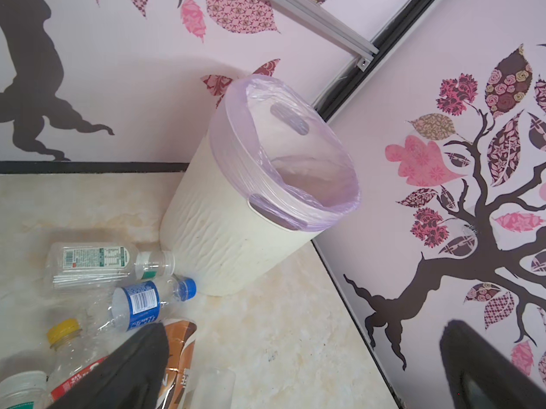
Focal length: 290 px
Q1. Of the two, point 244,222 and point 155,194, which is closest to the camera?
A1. point 244,222

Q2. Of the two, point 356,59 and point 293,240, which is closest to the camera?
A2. point 293,240

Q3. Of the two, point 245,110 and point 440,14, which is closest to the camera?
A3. point 245,110

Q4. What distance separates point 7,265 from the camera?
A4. 43.4 cm

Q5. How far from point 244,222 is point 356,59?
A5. 54.4 cm

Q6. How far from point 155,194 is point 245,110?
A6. 32.3 cm

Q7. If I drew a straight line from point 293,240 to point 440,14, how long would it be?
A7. 59.3 cm

